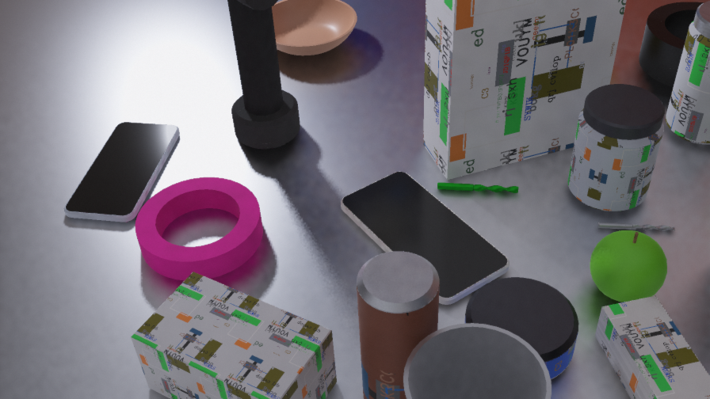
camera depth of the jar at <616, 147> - 69.0 centimeters.
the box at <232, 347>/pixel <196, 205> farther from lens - Pixel <196, 205>.
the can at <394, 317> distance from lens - 50.0 centimeters.
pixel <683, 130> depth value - 80.7 centimeters.
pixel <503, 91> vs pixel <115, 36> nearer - Pixel <503, 91>.
